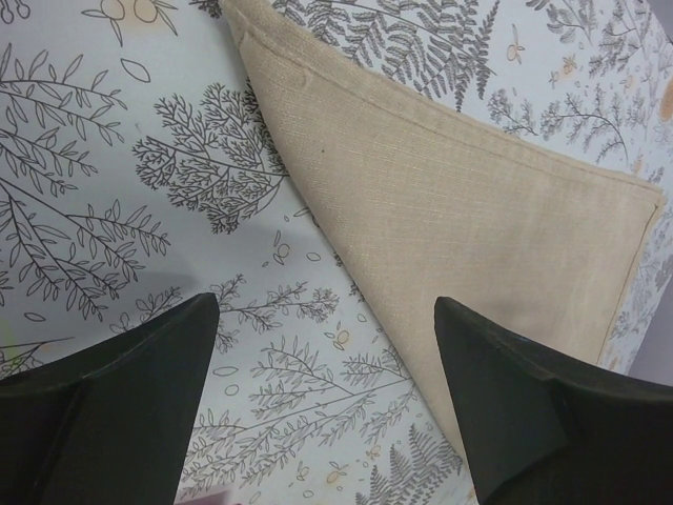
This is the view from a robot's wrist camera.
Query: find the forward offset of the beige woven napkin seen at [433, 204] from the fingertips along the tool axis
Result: 3.2 inches
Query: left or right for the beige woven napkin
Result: Right
